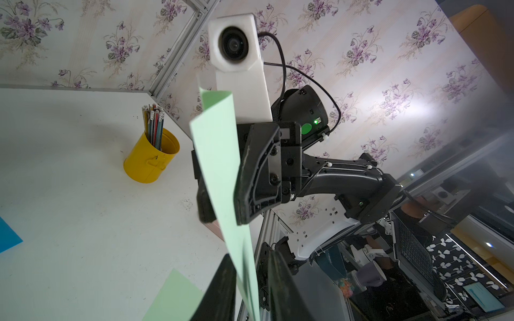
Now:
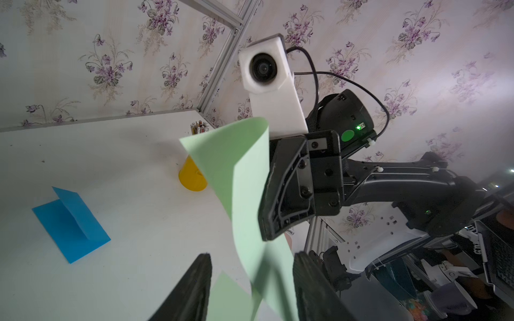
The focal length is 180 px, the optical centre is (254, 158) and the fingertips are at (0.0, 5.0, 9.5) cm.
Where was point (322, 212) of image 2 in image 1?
[285, 200]
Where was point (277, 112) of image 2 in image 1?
[245, 96]
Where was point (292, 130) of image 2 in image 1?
[258, 117]
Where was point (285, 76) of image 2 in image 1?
[256, 57]
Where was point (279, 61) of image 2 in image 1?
[251, 40]
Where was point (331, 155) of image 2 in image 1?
[293, 145]
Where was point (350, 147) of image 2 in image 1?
[307, 140]
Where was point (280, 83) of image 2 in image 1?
[251, 63]
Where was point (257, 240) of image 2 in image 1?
[233, 223]
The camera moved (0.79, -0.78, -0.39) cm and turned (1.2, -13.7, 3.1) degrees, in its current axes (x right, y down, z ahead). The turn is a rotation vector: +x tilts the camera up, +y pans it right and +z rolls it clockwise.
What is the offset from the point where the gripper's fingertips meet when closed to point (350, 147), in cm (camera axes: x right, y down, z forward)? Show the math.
In image 1: (307, 140)
Lens distortion: small
Corrected for the turn = (307, 140) rotated by (-1.2, 13.7, -3.1) degrees = (357, 138)
Disparity in y = 138 - 147 = -9 px, too small to triangulate
Depth: about 23.1 cm
Right of the camera: about 12.4 cm
Down from the camera: about -1.2 cm
From the fingertips = (right, down, depth) - fingertips = (12.4, -1.2, 23.1) - (0.0, 5.0, 9.5) = (12.4, -6.2, 13.6) cm
Between the fingers? no
